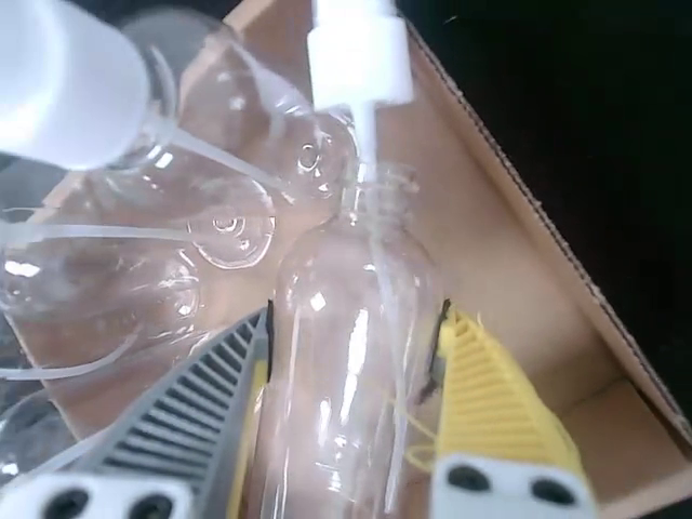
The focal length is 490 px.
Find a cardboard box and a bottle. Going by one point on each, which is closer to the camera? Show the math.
Cardboard box: pixel (508, 265), depth: about 16.1 cm
Bottle: pixel (330, 454), depth: about 12.4 cm
Comparison: 12.4 < 16.1
Closer: bottle
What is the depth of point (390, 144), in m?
0.17
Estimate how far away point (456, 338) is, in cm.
11.6
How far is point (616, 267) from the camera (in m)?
0.15
